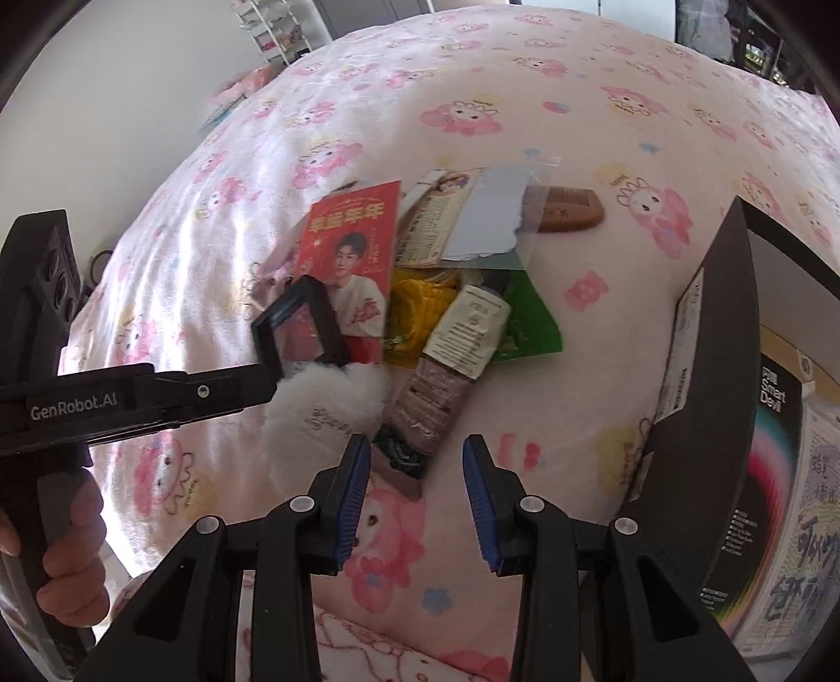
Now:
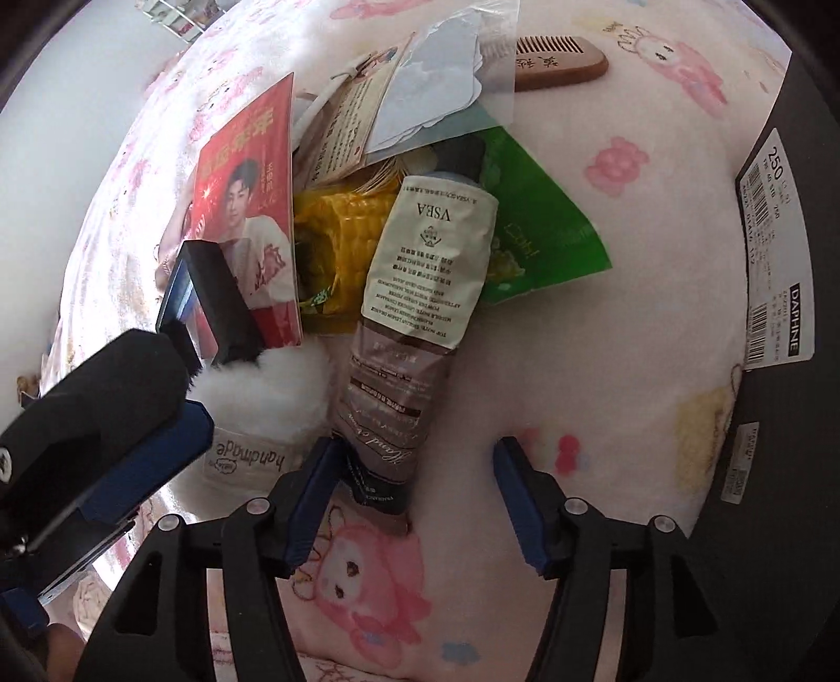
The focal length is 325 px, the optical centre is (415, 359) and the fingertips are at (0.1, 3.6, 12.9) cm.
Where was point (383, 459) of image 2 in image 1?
[421, 436]
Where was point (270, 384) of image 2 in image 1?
[351, 383]
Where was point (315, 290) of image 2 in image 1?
[391, 334]
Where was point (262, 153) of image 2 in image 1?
[372, 233]
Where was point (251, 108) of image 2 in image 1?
[364, 194]
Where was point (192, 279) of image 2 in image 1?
[309, 304]
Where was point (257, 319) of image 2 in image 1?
[347, 342]
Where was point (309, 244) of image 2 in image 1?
[395, 305]
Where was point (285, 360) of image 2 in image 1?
[364, 371]
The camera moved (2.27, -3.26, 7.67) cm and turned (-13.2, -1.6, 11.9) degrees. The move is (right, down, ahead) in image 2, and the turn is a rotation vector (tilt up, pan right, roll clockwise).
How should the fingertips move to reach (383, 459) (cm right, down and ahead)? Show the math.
Same point in image 1: (421, 436)
Lens distortion: small
Corrected for the turn = (421, 436) rotated by (13.2, 1.6, -11.9) degrees = (437, 357)
Parallax in y = 357 - 459 = -102 px
Pixels from centre = 357 - 359 = -2 px
Depth = (focal length * move down - pixels from centre * move ahead) / parallax = (325 * (-3.26) - (-2) * 7.67) / (-102) = (-1059.5 - (-15.34)) / (-102) = -1044.16 / (-102) = 10.2 cm
Right of the camera ≈ -1.1 cm
Down from the camera ≈ 3.3 cm
From the fingertips = (right, down, depth) - fingertips = (-1.1, 3.3, 10.2) - (0.1, 3.6, 12.9) = (-1.2, -0.3, -2.7) cm
Would the fingertips close on that exact spot? maybe
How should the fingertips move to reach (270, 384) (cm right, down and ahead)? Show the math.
Same point in image 1: (351, 383)
Lens distortion: too large to triangulate
Estimated depth ≈ 11.6 cm
Right of the camera ≈ -5.6 cm
Down from the camera ≈ 1.0 cm
From the fingertips = (right, down, depth) - fingertips = (-5.6, 1.0, 11.6) - (0.1, 3.6, 12.9) = (-5.7, -2.6, -1.3) cm
Would the fingertips close on that exact spot? no
